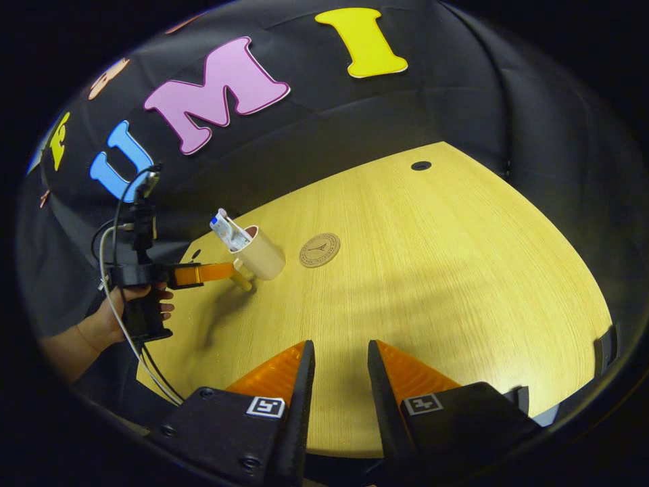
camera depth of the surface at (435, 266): 10.8 in
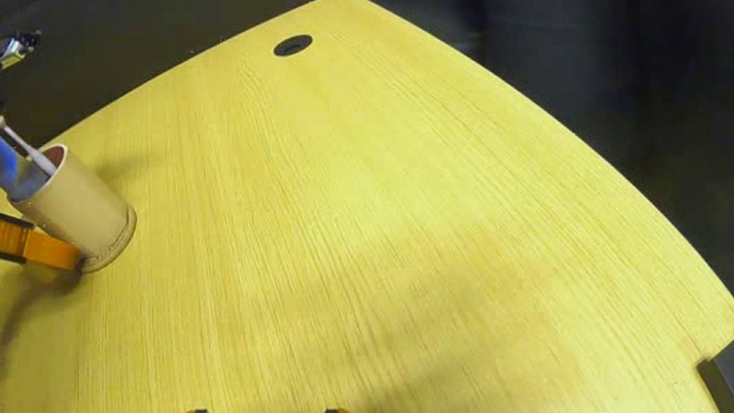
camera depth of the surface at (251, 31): 24.2 in
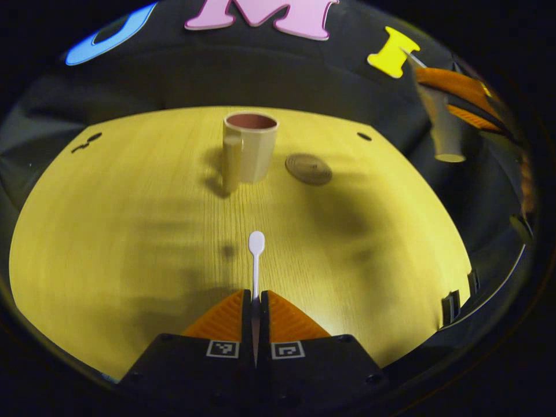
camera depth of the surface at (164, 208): 8.5 in
